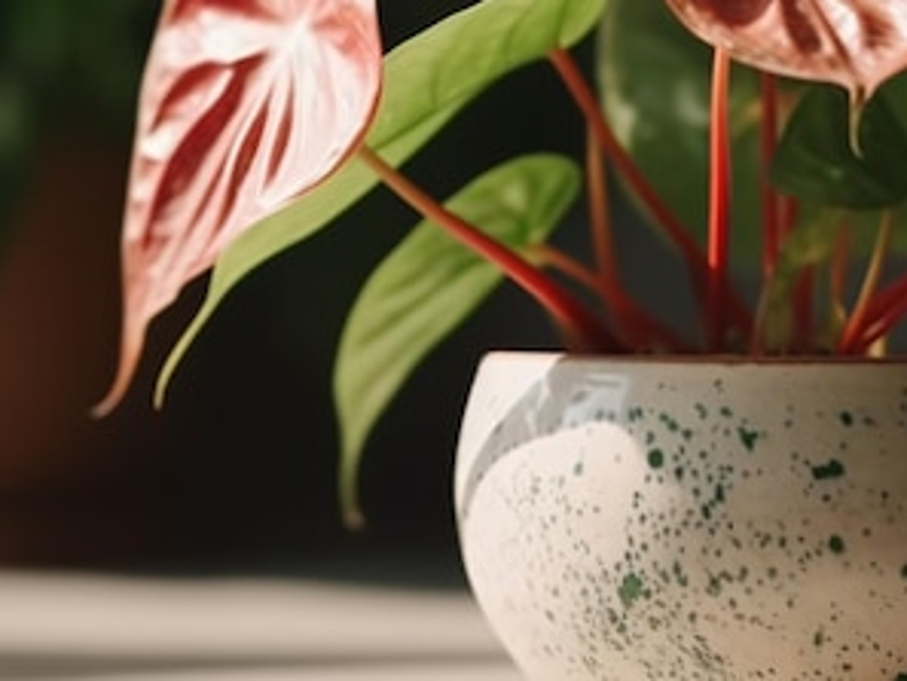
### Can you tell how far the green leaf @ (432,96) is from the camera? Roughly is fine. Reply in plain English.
It's about 71 cm away.

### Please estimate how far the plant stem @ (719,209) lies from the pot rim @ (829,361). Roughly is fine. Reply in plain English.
Around 5 cm.

